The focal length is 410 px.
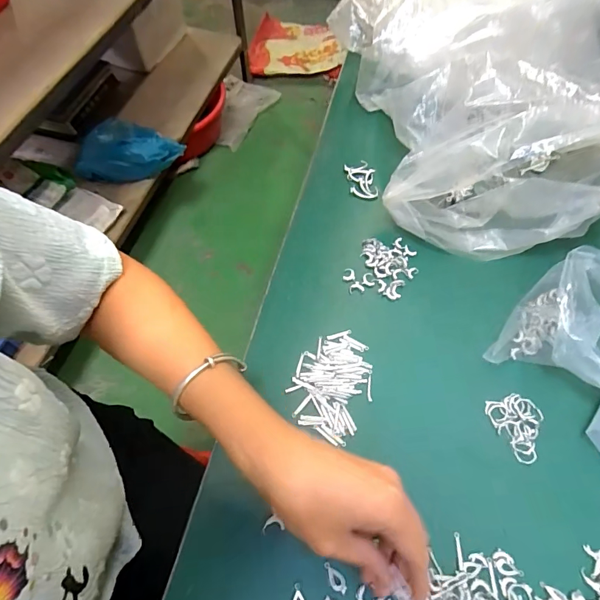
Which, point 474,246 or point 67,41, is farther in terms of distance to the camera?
point 67,41

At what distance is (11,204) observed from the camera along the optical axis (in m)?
0.249

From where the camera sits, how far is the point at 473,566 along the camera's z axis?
0.291 metres

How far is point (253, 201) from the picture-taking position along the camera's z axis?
1.379 metres

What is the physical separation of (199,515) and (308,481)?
11.6 centimetres

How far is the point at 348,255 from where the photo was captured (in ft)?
1.376

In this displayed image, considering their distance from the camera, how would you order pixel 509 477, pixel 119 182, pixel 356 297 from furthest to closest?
1. pixel 119 182
2. pixel 356 297
3. pixel 509 477

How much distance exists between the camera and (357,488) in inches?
9.04

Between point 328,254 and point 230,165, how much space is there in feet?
3.858

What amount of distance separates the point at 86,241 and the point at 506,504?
1.217ft

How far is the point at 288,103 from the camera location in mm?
1539

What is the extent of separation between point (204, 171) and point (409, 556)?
1.433 m

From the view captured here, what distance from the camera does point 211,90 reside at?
53.72 inches

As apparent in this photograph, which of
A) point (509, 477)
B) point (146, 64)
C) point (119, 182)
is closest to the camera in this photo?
point (509, 477)

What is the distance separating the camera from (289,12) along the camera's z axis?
181.2 cm

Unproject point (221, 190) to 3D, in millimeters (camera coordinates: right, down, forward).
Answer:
(-275, -384, 1426)

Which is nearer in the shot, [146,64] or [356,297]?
[356,297]

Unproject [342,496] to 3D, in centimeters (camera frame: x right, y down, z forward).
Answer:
(2.4, 11.0, 22.8)

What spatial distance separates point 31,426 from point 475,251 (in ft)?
1.332

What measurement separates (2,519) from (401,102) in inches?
19.19

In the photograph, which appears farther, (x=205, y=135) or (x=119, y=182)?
(x=205, y=135)

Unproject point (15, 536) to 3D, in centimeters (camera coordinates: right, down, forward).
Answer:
(-12.8, 10.6, 18.3)

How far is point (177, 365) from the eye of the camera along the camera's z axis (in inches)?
11.47
